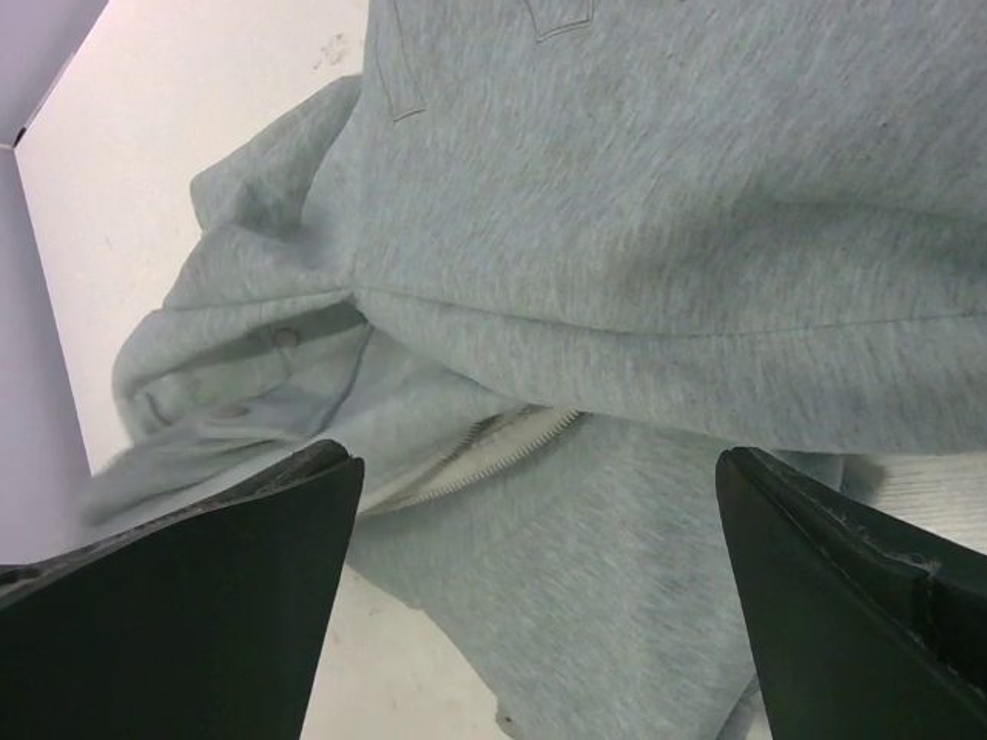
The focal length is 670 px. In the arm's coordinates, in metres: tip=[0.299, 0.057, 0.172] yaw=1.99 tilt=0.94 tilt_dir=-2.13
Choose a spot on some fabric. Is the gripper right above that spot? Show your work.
Fabric: at (787, 224)
Going straight down, the gripper lands at: (710, 394)
Gap right in the image ≈ 0.023 m
Gap up in the image ≈ 0.054 m
Image right, in the arm's axes = (cos(yaw), sin(yaw)) = (cos(1.99), sin(1.99)) = (-0.407, 0.913)
Image up, in the arm's axes = (-sin(yaw), cos(yaw)) = (-0.913, -0.407)
Move = gap right * image right + gap up * image up = 0.023 * (-0.407, 0.913) + 0.054 * (-0.913, -0.407) = (-0.059, -0.001) m
New position = tip + move = (0.299, 0.057) + (-0.059, -0.001) = (0.240, 0.056) m
Distance to move = sqrt((-0.059)^2 + (-0.001)^2) = 0.059 m
Lined up (within 0.02 m)? 0.059 >= 0.02, so no
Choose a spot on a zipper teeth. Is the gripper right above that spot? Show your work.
Zipper teeth: at (429, 494)
Going straight down, the gripper lands at: (710, 394)
Gap right in the image ≈ -0.157 m
Gap up in the image ≈ -0.070 m
Image right, in the arm's axes = (cos(yaw), sin(yaw)) = (cos(1.99), sin(1.99)) = (-0.407, 0.913)
Image up, in the arm's axes = (-sin(yaw), cos(yaw)) = (-0.913, -0.407)
Move = gap right * image right + gap up * image up = -0.157 * (-0.407, 0.913) + (-0.070) * (-0.913, -0.407) = (0.128, -0.115) m
New position = tip + move = (0.299, 0.057) + (0.128, -0.115) = (0.427, -0.058) m
Distance to move = sqrt(0.128^2 + (-0.115)^2) = 0.172 m
Lined up (within 0.02 m)? 0.172 >= 0.02, so no
